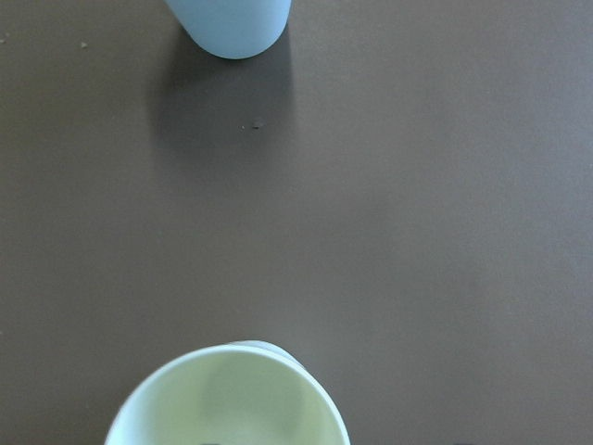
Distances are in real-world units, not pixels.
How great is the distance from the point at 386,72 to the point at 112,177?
158 mm

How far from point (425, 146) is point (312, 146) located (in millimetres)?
61

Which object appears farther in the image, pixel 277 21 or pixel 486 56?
pixel 486 56

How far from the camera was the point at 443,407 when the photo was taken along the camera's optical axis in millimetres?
212

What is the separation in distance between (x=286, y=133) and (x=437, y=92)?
86 millimetres

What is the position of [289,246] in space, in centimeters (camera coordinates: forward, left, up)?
(22.2, 0.4, -1.3)

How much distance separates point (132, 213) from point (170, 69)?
82 millimetres

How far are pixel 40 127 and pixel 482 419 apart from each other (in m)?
0.273

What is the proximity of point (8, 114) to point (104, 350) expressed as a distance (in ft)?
0.447

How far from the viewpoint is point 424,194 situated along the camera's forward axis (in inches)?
8.91

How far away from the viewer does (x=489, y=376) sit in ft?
0.704

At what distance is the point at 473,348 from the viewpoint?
21.6 centimetres

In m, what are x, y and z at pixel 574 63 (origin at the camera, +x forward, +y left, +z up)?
(0.237, -0.154, 0.088)

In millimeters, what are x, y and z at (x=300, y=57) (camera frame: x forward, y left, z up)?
(236, -2, 90)

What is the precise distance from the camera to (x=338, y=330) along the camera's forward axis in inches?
8.52

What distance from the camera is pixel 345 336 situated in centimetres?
21.6

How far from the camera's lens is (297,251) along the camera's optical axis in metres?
0.222

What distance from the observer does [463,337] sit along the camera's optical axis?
0.217 meters

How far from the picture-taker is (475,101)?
0.766 ft

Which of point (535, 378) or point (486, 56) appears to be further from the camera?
point (486, 56)
